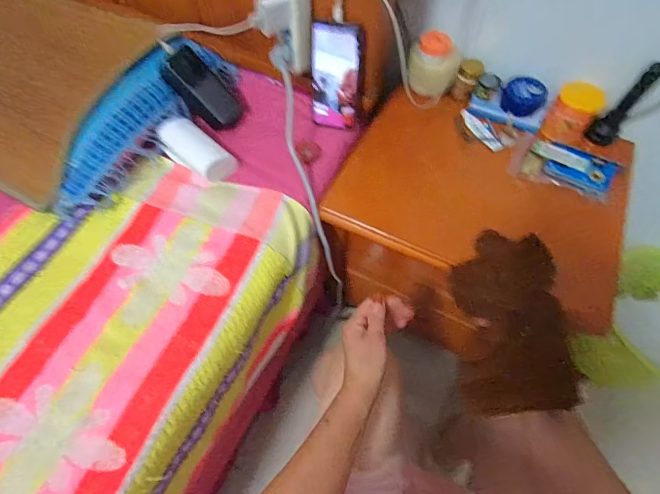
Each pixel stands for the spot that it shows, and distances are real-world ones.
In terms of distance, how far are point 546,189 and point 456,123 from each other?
0.193 metres

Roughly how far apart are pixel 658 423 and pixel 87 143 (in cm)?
117.3

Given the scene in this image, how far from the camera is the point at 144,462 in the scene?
411mm

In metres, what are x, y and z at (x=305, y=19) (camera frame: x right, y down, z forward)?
(-0.036, -0.332, 0.520)

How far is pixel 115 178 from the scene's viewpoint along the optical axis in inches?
21.65

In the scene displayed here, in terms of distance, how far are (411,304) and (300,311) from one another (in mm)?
241

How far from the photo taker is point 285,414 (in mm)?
840

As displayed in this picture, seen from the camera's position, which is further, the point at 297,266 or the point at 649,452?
the point at 649,452

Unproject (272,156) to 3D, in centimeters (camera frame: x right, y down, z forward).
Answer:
(-10.0, -15.8, 62.0)

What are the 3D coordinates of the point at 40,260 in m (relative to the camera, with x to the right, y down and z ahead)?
(-0.422, 0.020, 0.520)

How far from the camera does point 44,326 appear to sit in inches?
18.51

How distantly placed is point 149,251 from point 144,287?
57 millimetres

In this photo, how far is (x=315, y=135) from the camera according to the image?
2.003 feet

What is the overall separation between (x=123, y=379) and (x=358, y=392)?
291 millimetres

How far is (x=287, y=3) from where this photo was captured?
50.2 centimetres

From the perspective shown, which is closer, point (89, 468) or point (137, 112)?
point (89, 468)

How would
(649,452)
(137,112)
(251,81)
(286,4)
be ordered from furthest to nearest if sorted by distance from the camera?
(649,452), (251,81), (137,112), (286,4)

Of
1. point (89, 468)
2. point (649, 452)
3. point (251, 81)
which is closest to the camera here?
point (89, 468)

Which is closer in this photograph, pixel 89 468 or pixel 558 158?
pixel 89 468

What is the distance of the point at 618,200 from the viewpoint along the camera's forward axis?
0.567m

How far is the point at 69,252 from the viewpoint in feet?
1.739

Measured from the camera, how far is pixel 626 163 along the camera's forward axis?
630mm

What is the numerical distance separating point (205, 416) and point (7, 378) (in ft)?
0.798
